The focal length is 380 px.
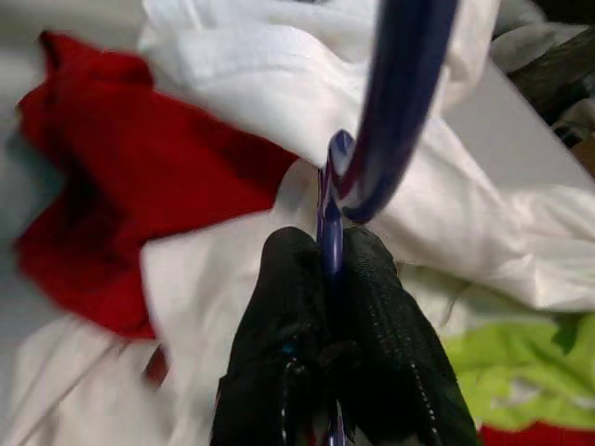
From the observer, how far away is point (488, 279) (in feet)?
0.63

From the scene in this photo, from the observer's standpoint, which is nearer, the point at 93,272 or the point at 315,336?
the point at 315,336

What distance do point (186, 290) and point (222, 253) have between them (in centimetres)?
2.1

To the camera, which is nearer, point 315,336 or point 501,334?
point 315,336

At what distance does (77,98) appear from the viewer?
0.19 meters

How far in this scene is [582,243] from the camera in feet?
0.74

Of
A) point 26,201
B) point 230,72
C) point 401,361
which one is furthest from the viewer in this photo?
point 26,201

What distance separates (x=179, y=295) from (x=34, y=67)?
0.20m

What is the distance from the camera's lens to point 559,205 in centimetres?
24.1

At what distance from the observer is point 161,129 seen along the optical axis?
0.620 ft

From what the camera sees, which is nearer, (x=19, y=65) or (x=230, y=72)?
(x=230, y=72)

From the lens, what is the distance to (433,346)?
0.06m

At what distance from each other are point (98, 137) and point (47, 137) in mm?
43

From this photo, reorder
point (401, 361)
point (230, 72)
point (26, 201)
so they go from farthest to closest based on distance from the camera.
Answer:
point (26, 201), point (230, 72), point (401, 361)

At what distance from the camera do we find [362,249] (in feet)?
0.26

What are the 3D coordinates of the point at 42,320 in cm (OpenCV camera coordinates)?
(-10.7, 4.2, 16.3)

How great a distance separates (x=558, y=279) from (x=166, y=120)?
0.732ft

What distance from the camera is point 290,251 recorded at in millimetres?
78

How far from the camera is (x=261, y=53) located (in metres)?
0.14

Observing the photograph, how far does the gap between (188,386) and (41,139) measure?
151 mm

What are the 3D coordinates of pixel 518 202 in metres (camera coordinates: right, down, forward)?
(0.141, -0.011, 0.239)

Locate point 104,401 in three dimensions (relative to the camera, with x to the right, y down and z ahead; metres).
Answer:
(-0.074, 0.072, 0.151)

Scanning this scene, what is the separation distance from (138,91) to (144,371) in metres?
0.14
